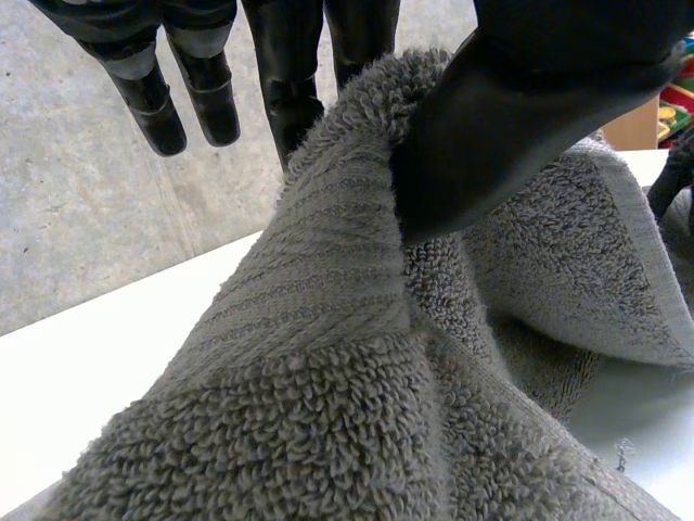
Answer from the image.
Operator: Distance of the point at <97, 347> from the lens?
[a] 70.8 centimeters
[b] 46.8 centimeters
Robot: [b] 46.8 centimeters
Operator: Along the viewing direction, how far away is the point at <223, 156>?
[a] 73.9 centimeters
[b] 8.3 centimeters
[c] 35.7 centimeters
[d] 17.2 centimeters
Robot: [a] 73.9 centimeters
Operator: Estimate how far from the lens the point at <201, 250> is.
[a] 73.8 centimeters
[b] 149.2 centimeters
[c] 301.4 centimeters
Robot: [a] 73.8 centimeters
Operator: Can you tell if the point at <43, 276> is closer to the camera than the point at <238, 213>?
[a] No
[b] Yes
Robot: [b] Yes
